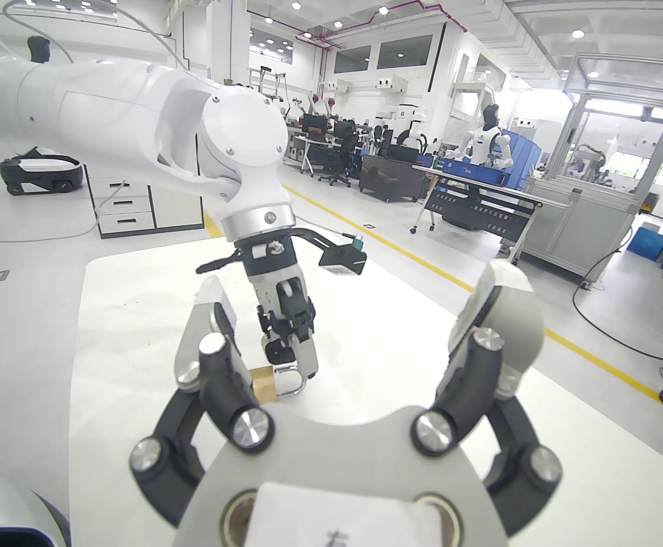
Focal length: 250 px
the padlock at (264, 386) vs the surface at (457, 60) closest = padlock at (264, 386)
shallower of the surface at (385, 44) and the surface at (453, 234) = surface at (453, 234)
the padlock at (264, 386) ↔ the surface at (461, 56) distance (feet) = 22.5
sensor-to-surface at (294, 51) distance (feet) = 19.5
more distant: the surface at (356, 22) or the surface at (461, 56) = surface at (356, 22)
the surface at (342, 212) range from camera (feet) = 11.0
the surface at (356, 22) to the surface at (385, 44) dist (feet) = 3.2
